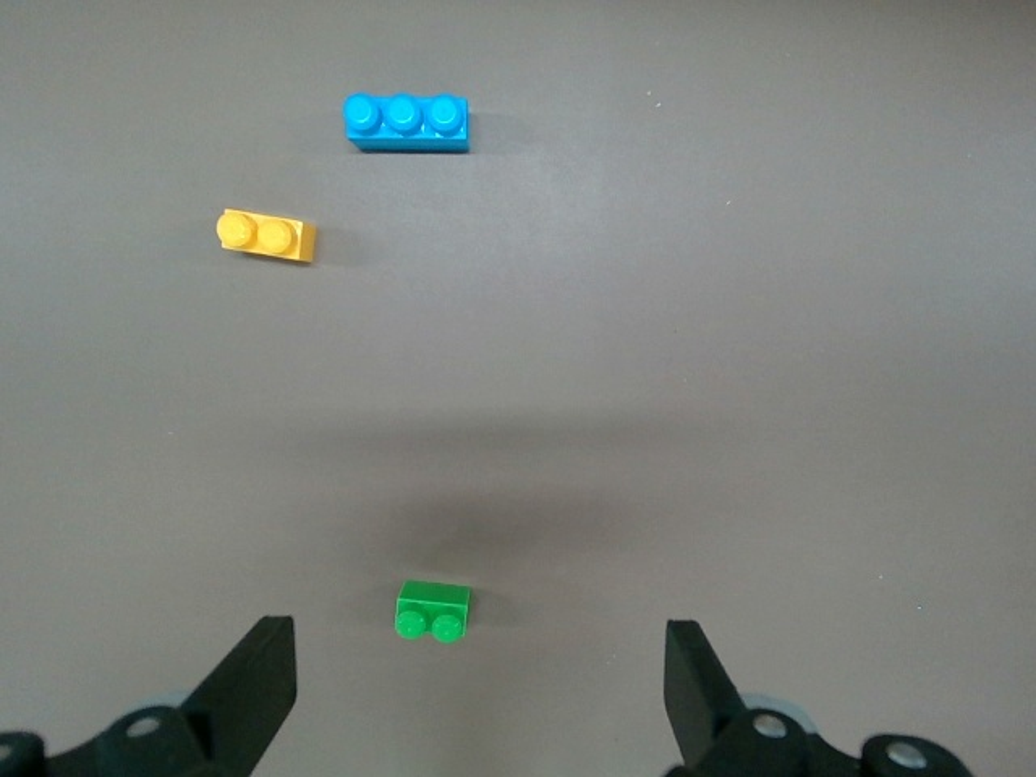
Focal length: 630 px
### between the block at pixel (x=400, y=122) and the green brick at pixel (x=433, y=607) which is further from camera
It's the green brick.

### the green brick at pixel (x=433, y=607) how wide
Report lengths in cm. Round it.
I'd estimate 4 cm.

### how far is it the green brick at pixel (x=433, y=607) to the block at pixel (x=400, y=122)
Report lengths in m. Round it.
That's roughly 0.41 m.

